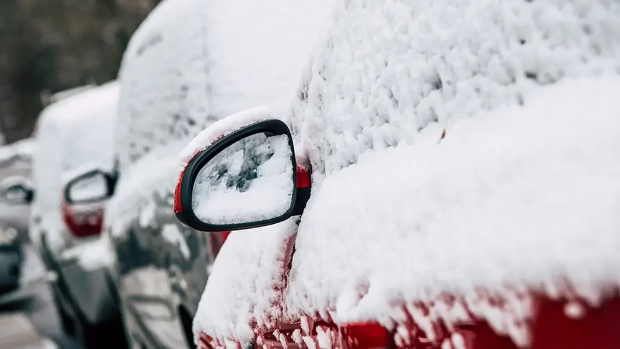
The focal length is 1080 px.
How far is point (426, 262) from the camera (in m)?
1.53
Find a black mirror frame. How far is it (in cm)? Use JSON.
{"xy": [210, 155], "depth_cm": 173.9}
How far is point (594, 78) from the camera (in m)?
1.51
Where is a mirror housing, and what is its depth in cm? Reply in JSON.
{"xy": [242, 181], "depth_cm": 175.7}
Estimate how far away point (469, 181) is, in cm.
153.1
